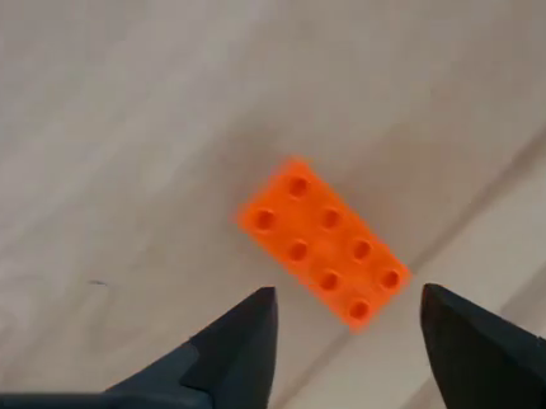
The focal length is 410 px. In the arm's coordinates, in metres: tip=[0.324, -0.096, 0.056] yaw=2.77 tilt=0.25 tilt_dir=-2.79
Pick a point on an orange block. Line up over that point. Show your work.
Orange block: pixel (324, 241)
Spot straight below the gripper: (318, 265)
Gap right in the image ≈ 0.002 m
Gap up in the image ≈ 0.008 m
Image right, in the arm's axes = (cos(yaw), sin(yaw)) = (cos(2.77), sin(2.77)) = (-0.932, 0.363)
Image up, in the arm's axes = (-sin(yaw), cos(yaw)) = (-0.363, -0.932)
Move = gap right · image right + gap up · image up = 0.002 · (-0.932, 0.363) + 0.008 · (-0.363, -0.932) = (-0.005, -0.007) m
Goal = tip + move = (0.324, -0.096) + (-0.005, -0.007) = (0.319, -0.103) m
Length of the move = √((-0.005)² + (-0.007)²) = 0.009 m
Lined up to begin with (within 0.02 m)? 0.009 < 0.02, so yes
